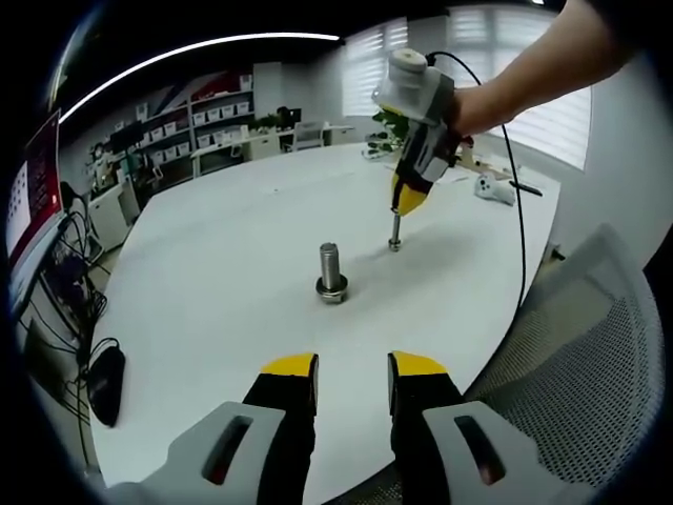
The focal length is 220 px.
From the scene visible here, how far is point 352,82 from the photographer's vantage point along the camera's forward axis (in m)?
3.228

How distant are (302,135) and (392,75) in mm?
2949

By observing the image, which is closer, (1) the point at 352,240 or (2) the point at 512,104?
(2) the point at 512,104

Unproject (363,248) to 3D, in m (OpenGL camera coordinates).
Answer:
(0.022, 0.011, -0.338)

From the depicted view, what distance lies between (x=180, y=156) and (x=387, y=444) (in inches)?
223.36

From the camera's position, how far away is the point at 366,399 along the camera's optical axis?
0.527 ft

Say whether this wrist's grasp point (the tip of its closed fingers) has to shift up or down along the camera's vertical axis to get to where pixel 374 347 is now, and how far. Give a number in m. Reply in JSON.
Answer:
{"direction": "down", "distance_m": 0.038}

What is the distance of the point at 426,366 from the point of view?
0.088 m

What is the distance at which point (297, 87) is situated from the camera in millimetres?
4171

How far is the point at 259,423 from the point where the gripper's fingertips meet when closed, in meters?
0.079

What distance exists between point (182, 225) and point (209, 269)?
252 millimetres

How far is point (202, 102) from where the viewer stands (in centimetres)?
329.9

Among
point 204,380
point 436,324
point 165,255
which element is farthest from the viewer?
point 165,255

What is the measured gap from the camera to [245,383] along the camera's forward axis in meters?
0.167

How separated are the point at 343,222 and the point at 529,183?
3.367ft

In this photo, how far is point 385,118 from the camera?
0.800 m

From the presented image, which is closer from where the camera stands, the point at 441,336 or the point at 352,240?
the point at 441,336

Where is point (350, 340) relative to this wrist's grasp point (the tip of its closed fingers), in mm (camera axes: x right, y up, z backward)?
(4, -33, -87)

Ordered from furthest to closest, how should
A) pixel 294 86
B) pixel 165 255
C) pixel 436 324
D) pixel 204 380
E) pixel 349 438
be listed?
1. pixel 294 86
2. pixel 165 255
3. pixel 436 324
4. pixel 204 380
5. pixel 349 438

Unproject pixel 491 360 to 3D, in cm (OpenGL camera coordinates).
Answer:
(14.7, -10.7, -17.7)

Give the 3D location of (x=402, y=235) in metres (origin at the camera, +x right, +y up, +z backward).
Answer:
(0.090, 0.036, -0.371)

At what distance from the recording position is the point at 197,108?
3301 millimetres

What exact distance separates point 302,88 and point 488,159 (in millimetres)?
5055

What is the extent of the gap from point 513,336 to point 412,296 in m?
0.137

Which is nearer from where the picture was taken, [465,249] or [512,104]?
[512,104]

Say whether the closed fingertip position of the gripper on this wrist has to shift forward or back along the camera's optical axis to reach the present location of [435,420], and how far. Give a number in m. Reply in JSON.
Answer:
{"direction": "back", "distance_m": 0.072}

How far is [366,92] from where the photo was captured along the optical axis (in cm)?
308.6
